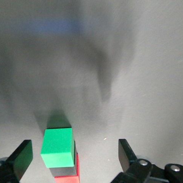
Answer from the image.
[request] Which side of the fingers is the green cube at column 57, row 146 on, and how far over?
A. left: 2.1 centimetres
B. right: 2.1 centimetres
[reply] A.
